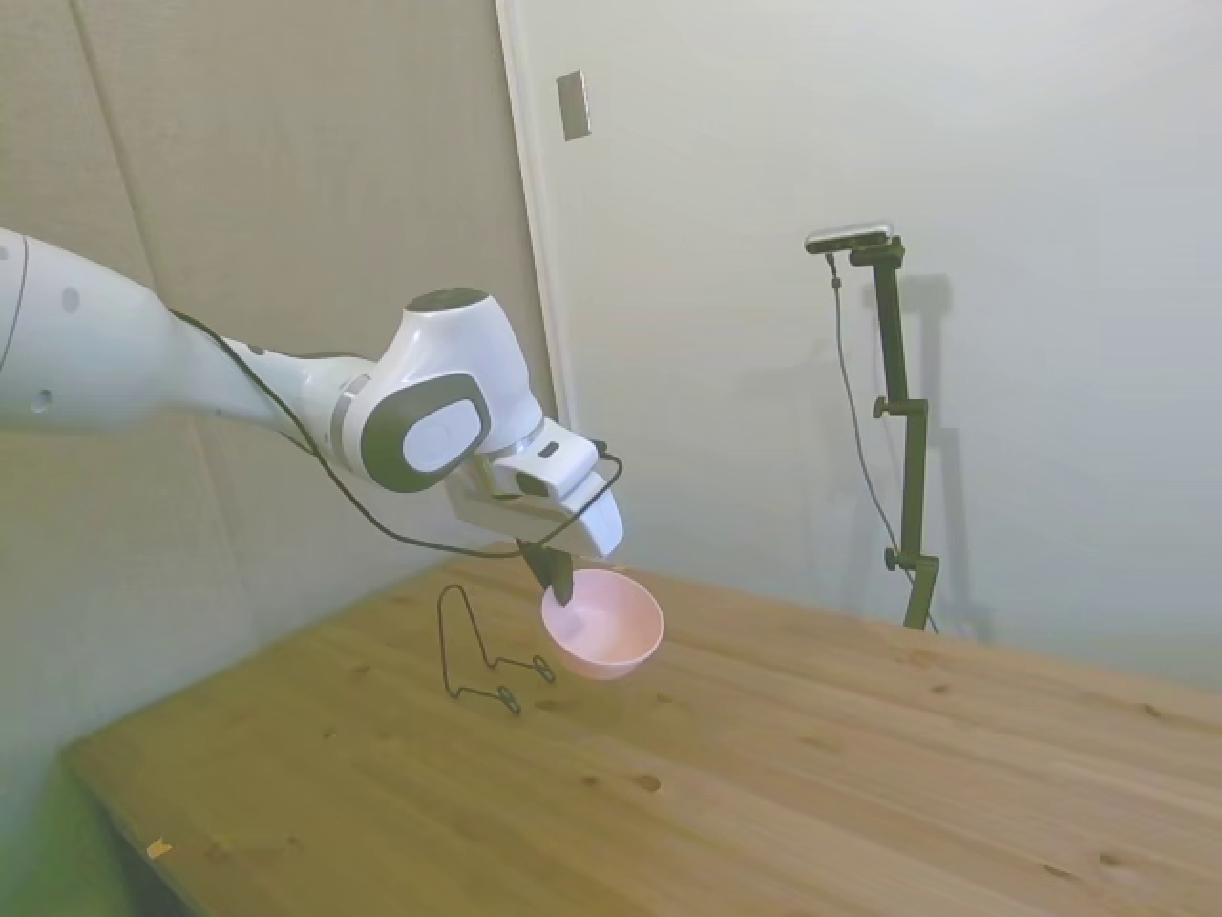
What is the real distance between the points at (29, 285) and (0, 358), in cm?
4.0
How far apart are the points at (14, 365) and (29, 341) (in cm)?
1.5
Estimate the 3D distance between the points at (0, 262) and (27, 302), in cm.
2.3
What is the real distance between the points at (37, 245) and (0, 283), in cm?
3.7
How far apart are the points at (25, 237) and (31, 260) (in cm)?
2.2
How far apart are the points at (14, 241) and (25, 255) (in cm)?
1.0
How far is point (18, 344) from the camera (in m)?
0.380
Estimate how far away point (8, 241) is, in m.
0.389
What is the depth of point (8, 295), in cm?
37.6
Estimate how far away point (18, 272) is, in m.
0.382
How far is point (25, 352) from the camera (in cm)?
38.3
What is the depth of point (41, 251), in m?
0.399
